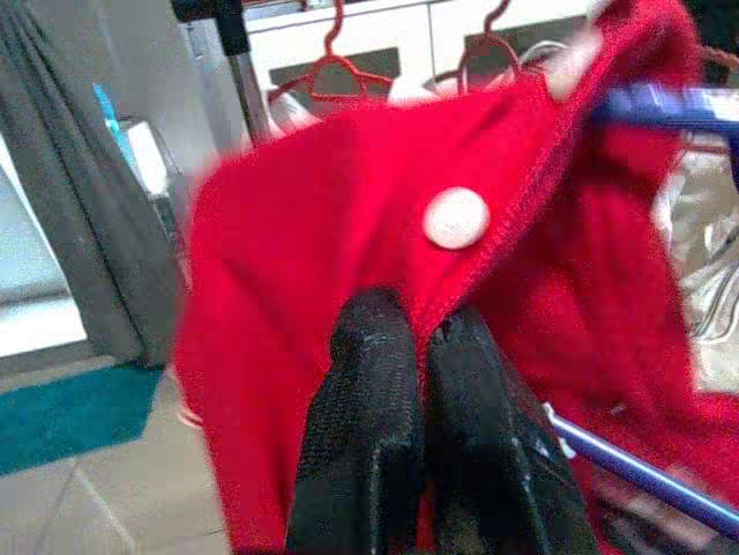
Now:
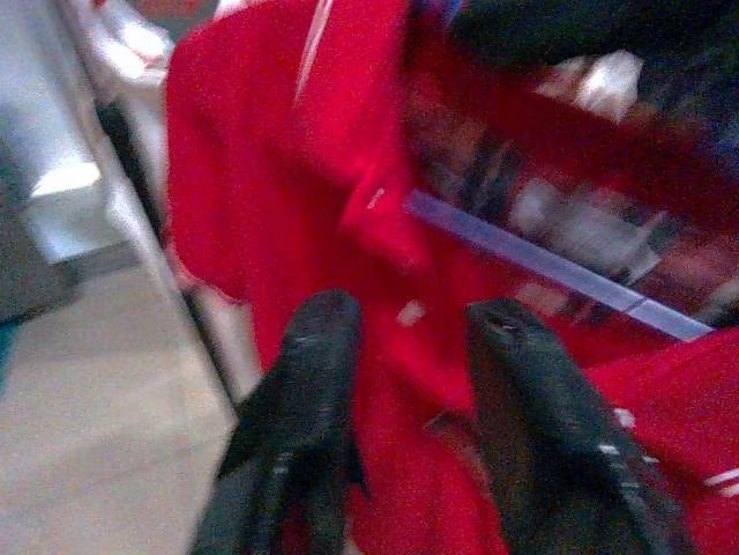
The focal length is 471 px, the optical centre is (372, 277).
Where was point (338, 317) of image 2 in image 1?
on the gripper
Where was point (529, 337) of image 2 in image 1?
on the gripper
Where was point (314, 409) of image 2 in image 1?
on the gripper
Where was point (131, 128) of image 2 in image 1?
hidden
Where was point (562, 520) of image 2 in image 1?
on the gripper
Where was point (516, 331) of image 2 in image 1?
on the gripper
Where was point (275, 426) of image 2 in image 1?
on the gripper
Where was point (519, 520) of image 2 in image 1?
on the gripper
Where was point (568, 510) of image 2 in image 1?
on the gripper
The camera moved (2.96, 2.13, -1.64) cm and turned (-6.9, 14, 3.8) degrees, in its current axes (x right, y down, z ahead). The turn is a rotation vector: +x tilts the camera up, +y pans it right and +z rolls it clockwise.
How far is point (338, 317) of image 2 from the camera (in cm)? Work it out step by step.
In image 1: it moves with the camera, so can't triangulate
Depth by eye: about 8.7 cm
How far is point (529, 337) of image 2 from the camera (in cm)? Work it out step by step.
In image 1: it moves with the camera, so can't triangulate
Depth by eye: about 7.6 cm
